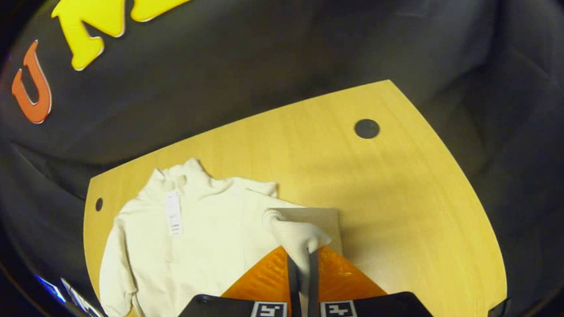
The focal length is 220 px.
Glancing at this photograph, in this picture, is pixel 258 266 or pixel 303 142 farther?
pixel 303 142

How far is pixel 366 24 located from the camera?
1.122 ft

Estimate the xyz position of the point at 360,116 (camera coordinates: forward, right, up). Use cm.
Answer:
(34.7, 13.7, 8.3)

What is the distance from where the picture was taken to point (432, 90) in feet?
1.607

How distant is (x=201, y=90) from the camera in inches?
16.87

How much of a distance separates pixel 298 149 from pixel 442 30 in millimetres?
517

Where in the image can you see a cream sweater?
(190, 240)

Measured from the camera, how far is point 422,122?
294 mm

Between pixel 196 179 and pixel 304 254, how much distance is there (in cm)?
30.7

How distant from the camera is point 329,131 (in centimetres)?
34.9

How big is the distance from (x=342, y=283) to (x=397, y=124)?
1.021ft

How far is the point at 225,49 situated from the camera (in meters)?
0.357

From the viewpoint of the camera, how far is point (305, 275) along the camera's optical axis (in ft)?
0.324

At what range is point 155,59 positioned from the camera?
0.334m

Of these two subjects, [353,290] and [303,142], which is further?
[303,142]

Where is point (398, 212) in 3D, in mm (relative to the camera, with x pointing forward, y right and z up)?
(235, 149, -81)

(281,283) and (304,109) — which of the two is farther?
(304,109)

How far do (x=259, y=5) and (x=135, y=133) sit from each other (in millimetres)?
484
